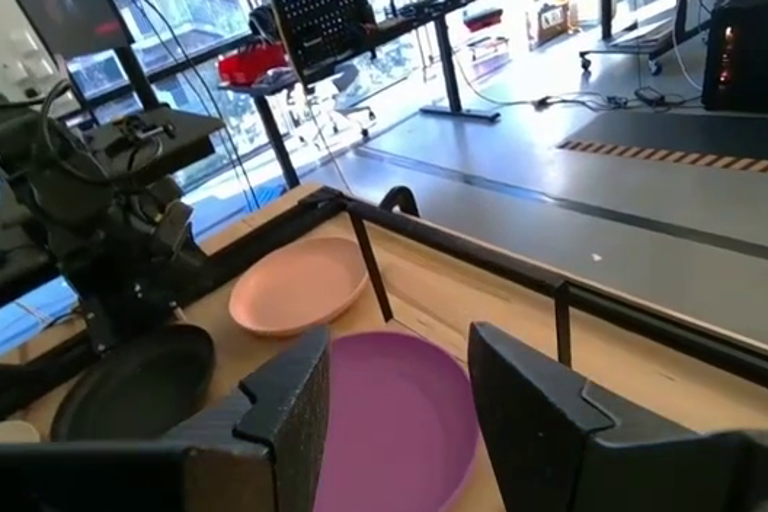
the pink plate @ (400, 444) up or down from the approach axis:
down
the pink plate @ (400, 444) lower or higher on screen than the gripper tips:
lower
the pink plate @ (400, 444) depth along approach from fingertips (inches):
7.4
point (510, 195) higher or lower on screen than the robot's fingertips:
higher
